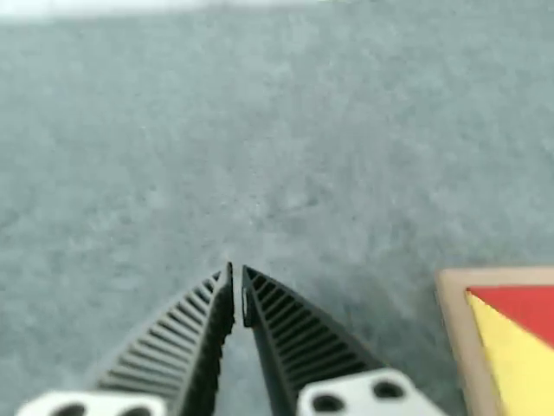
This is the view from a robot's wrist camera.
From the viewpoint of this photo, the spot at [259, 276] is 12.0 cm away.
The z-distance from the camera to the tray at [450, 321] is 17.3 cm.
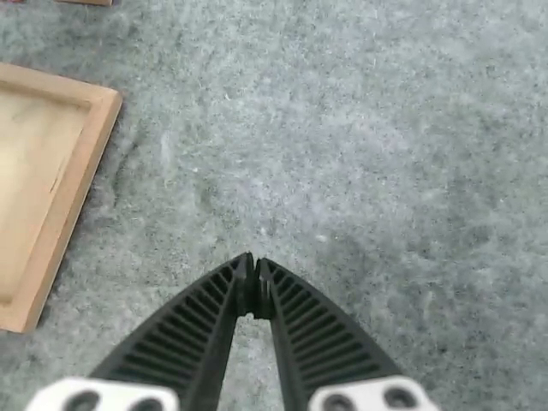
From the viewpoint of this photo, the gray carpet at [385, 128] is 20.9 cm away.
The z-distance from the camera to the spot at [416, 232] is 19.4 cm.
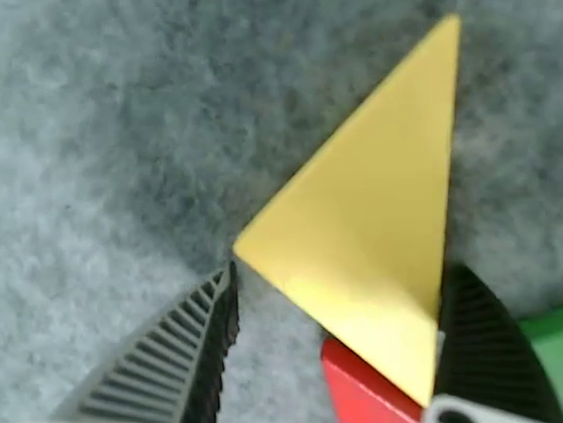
From the viewpoint of this photo, the spot at [222, 228] is 12.5 cm away.
The z-distance from the camera to the spot at [316, 145] is 11.4 cm.
